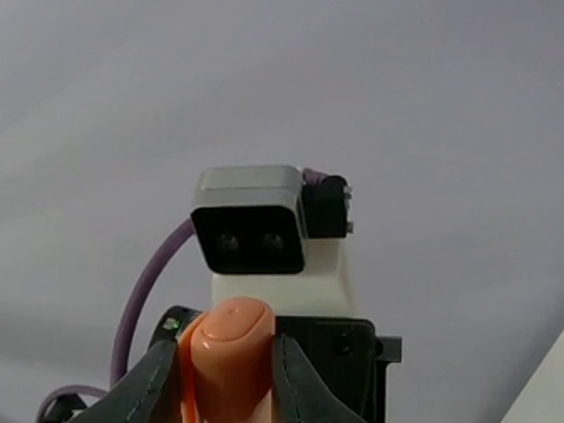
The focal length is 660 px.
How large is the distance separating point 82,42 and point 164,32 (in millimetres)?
86

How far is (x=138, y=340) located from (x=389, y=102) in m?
0.373

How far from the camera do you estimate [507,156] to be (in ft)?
2.211

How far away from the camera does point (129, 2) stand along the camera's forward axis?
26.18 inches

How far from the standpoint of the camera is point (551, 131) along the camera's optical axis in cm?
66.4

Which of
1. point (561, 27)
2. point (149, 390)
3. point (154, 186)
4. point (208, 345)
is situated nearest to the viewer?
point (149, 390)

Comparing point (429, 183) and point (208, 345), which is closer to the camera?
point (208, 345)

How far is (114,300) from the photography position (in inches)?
28.91

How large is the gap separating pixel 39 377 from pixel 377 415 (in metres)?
0.634

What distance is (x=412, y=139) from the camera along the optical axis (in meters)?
0.680

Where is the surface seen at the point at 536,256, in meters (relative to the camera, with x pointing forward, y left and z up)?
(0.693, -0.262, -0.048)

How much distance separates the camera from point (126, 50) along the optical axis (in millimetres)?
676

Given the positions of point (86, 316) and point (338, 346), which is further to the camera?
point (86, 316)

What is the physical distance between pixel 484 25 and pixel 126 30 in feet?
1.141

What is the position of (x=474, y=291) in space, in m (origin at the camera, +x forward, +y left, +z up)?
(0.709, -0.204, -0.086)

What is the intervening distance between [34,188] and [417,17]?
434 millimetres

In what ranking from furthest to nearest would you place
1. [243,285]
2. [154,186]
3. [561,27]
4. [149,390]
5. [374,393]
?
1. [154,186]
2. [561,27]
3. [243,285]
4. [374,393]
5. [149,390]

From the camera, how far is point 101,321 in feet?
2.438

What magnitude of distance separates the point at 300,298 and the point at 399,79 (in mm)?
452

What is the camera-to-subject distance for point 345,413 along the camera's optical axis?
9.6 cm

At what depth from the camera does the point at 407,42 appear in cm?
66.1

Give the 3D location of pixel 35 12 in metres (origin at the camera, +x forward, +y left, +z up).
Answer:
(0.673, 0.249, 0.200)

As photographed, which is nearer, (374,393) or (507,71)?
(374,393)
